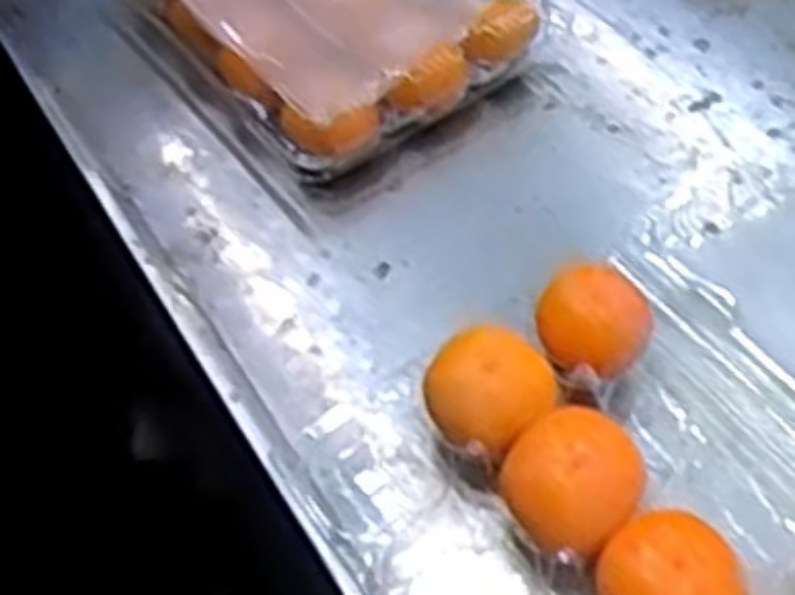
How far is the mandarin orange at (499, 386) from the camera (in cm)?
47.8
